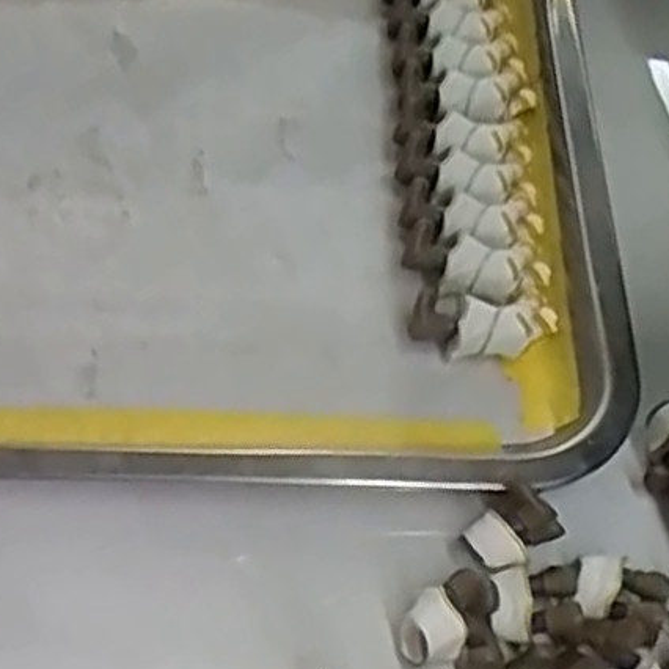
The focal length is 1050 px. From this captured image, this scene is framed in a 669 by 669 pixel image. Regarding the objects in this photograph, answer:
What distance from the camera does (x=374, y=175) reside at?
0.395m

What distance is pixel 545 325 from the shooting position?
36.6 cm

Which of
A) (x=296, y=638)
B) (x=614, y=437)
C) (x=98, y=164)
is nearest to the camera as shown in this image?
(x=296, y=638)

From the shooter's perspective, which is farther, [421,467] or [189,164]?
[189,164]

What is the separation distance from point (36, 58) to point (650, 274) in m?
0.235

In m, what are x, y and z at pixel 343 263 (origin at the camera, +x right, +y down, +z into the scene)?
(0.002, -0.024, 0.373)

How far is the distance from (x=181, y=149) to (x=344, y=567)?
169 millimetres

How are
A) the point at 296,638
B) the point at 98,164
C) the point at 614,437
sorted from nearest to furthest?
the point at 296,638 → the point at 614,437 → the point at 98,164

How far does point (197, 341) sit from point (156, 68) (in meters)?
0.122

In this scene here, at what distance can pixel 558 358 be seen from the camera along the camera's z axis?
14.26 inches

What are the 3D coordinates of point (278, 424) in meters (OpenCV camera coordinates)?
(-0.018, 0.030, 0.340)

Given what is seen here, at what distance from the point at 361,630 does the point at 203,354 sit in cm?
10.7

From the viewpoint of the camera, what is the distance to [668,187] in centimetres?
40.4

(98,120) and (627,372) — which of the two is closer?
(627,372)

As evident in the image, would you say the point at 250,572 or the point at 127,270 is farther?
the point at 127,270

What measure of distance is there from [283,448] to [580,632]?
10.3cm

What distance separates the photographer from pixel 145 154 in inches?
15.34

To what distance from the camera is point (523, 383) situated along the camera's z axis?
360mm

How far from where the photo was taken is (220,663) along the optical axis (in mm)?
293

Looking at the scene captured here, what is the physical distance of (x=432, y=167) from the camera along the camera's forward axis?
1.226ft

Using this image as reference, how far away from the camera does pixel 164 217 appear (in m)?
0.374

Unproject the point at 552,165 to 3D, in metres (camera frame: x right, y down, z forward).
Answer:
(0.078, -0.060, 0.401)
